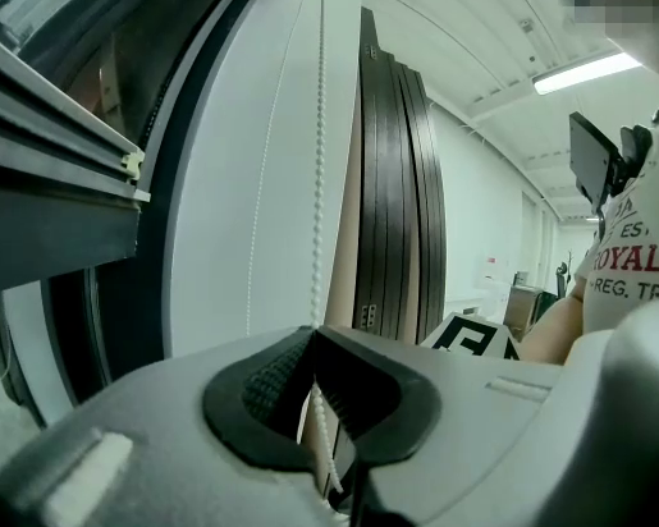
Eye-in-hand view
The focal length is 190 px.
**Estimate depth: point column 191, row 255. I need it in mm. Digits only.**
227

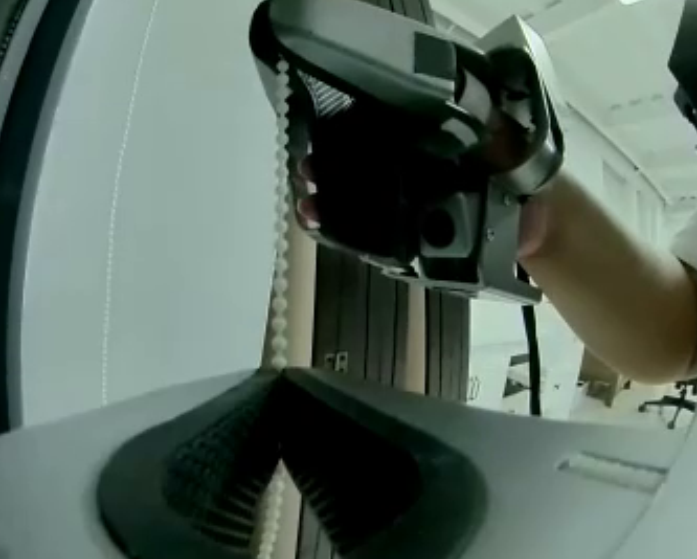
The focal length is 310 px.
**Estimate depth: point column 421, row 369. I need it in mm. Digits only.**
644

